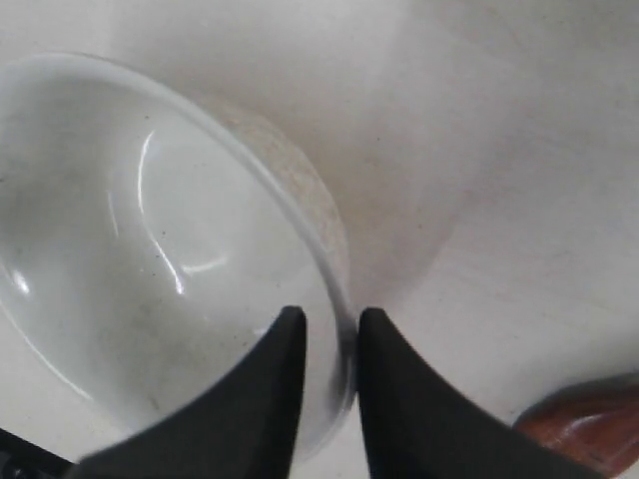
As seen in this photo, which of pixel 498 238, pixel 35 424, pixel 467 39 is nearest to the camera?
pixel 467 39

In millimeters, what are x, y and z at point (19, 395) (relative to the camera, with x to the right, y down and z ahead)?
(-160, 94, 266)

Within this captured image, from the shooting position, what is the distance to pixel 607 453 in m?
0.176

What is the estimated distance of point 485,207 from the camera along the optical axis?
0.162m

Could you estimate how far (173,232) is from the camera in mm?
180

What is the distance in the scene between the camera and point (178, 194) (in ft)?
0.570

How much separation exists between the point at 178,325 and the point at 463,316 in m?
0.105

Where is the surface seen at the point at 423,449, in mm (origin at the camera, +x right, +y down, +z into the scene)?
(13, 29, 62)

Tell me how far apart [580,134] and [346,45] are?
0.244ft

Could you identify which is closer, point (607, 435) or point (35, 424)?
point (607, 435)

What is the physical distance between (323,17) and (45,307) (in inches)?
5.11

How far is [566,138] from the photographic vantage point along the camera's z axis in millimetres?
148

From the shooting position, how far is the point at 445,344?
187 mm

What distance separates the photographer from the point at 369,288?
0.605 feet

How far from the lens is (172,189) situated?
0.173m

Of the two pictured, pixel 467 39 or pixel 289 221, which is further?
pixel 289 221

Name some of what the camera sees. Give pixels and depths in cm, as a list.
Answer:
- red-brown spoon (589, 424): 17.4 cm
- off-white bowl (120, 230): 17.8 cm

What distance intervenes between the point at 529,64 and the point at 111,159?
0.134 meters
